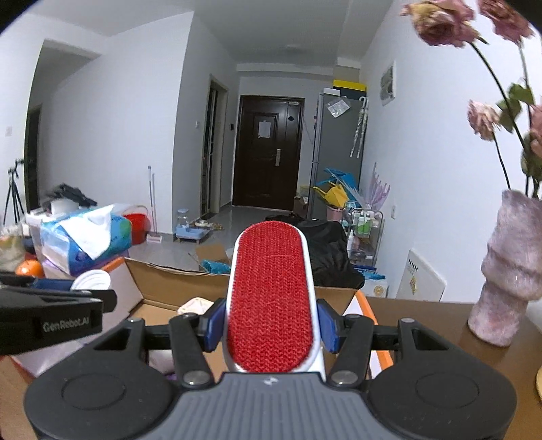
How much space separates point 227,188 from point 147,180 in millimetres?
2084

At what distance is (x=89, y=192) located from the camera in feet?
8.355

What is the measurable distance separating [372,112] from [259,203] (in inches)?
110.68

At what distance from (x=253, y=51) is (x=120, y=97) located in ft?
7.230

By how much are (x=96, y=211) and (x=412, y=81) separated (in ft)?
5.712

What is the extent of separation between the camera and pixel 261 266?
151 mm

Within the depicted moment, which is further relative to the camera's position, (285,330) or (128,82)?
(128,82)

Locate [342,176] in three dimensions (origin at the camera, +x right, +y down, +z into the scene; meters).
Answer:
(0.664, -0.648, 2.277)

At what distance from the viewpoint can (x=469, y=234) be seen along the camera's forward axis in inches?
28.32

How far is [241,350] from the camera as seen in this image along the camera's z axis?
0.111m

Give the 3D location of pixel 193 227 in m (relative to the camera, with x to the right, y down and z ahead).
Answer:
(-0.895, -0.195, 2.791)

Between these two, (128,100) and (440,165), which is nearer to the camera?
(440,165)

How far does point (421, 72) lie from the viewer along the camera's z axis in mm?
1028

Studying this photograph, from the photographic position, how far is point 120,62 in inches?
79.01

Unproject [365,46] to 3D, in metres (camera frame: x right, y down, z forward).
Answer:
(1.130, -2.418, 2.210)

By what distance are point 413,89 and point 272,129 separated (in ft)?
10.906

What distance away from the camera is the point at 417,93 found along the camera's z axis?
1124 millimetres

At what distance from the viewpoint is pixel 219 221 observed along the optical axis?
3.488 m

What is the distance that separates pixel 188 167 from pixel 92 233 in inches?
108.91

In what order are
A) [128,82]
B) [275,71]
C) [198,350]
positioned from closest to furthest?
[198,350]
[128,82]
[275,71]

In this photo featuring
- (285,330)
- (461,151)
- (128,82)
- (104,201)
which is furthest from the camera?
(104,201)

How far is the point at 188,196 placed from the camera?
294.2cm

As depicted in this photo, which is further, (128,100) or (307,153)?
(307,153)
